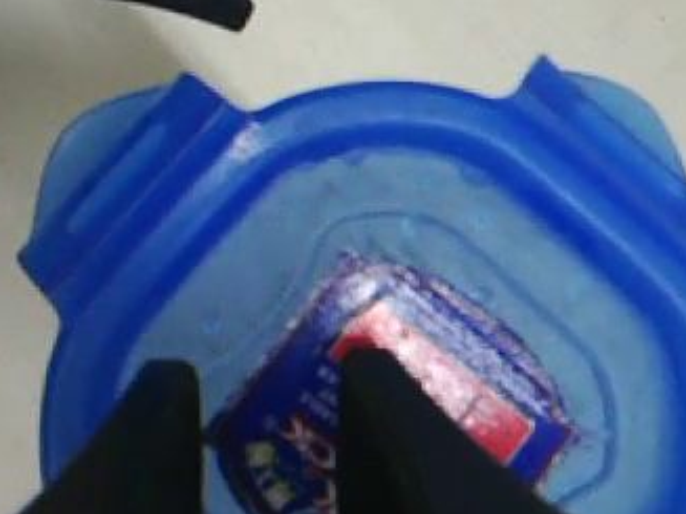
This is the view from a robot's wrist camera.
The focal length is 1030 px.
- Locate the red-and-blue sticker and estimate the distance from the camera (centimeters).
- (x=460, y=391), 13.2 cm
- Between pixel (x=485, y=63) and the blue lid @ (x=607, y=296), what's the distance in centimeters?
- approx. 19.0 cm
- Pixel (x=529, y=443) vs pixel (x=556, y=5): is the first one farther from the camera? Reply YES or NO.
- NO
